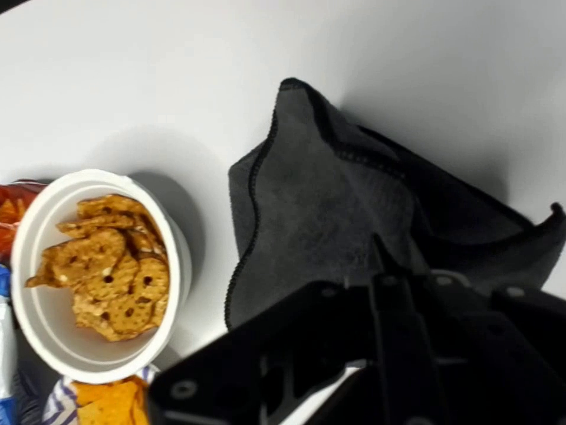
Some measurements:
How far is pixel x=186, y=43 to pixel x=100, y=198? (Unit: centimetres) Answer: 14.7cm.
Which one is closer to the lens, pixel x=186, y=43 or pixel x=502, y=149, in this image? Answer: Pixel x=502, y=149.
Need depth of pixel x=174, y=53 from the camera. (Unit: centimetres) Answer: 37.6cm.
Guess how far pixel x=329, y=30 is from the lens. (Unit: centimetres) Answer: 32.4cm.
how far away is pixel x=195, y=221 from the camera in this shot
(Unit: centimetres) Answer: 36.8cm.
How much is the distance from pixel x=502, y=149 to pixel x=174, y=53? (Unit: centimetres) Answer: 27.3cm.
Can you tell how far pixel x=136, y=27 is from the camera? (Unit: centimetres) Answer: 39.2cm.
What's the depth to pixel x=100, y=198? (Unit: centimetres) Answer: 35.3cm.
